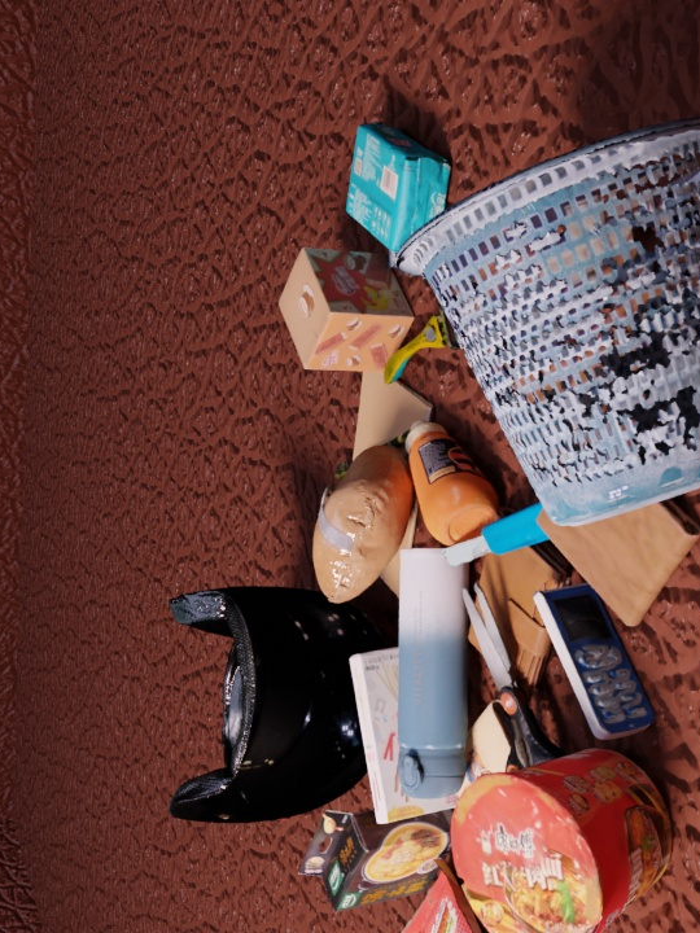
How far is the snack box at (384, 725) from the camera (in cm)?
112.1
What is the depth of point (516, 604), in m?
0.978
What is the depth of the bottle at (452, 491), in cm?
106.2
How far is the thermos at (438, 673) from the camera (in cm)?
106.1
